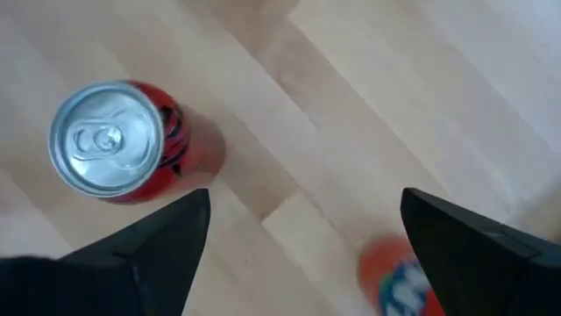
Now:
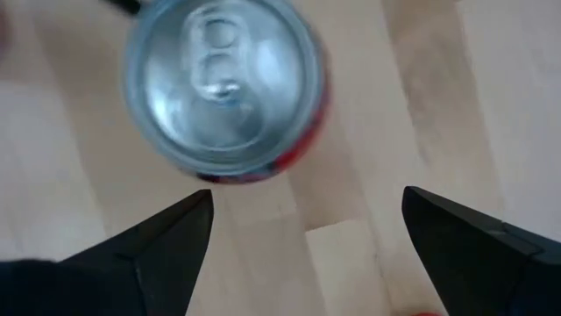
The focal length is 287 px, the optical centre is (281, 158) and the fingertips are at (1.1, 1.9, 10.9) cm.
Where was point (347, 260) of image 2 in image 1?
[302, 228]
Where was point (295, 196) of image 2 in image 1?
[240, 198]
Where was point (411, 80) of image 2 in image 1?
[282, 77]
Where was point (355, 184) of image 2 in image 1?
[279, 169]
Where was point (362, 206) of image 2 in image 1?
[292, 183]
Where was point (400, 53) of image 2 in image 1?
[264, 63]
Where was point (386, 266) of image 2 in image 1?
[333, 219]
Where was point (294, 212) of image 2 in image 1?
[247, 212]
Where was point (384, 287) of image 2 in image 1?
[340, 235]
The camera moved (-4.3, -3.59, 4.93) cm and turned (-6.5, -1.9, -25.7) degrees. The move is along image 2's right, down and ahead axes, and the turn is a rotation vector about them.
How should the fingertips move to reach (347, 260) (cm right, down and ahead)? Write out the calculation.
Match in image 1: (302, 228)
Lens distortion: small
With the camera's turn undone = (302, 228) rotated by (6.5, 1.9, 25.7) degrees = (286, 200)
Parallax in x = 286 - 347 = -61 px
Pixels from centre = 286 - 281 = 5 px
Depth = (focal length * move right - pixels from centre * move ahead) / parallax = (287 * (-4.3) - 5 * 4.93) / (-61) = (-1234.1 - 24.65) / (-61) = -1258.75 / (-61) = 20.6 cm
Right of the camera = (x - centre x) * depth / focal length = (347 - 281) * 20.6 / 287 = 4.7 cm
Down from the camera = (y - centre y) * depth / focal length = (260 - 158) * 20.6 / 287 = 7.3 cm
Offset = (right, down, depth) - fingertips = (4.7, 7.3, 20.6) - (1.1, 1.9, 10.9) = (3.6, 5.4, 9.7) cm
Between the fingers? no
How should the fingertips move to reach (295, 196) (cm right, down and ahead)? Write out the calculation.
Match in image 1: (240, 198)
Lens distortion: small
With the camera's turn undone = (240, 198) rotated by (6.5, 1.9, 25.7) degrees = (244, 147)
Parallax in x = 244 - 295 = -51 px
Pixels from centre = 244 - 281 = -37 px
Depth = (focal length * move right - pixels from centre * move ahead) / parallax = (287 * (-4.3) - (-37) * 4.93) / (-51) = (-1234.1 - (-182.41)) / (-51) = -1051.69 / (-51) = 20.6 cm
Right of the camera = (x - centre x) * depth / focal length = (295 - 281) * 20.6 / 287 = 1.0 cm
Down from the camera = (y - centre y) * depth / focal length = (196 - 158) * 20.6 / 287 = 2.7 cm
Offset = (right, down, depth) - fingertips = (1.0, 2.7, 20.6) - (1.1, 1.9, 10.9) = (-0.1, 0.8, 9.7) cm
Between the fingers? no
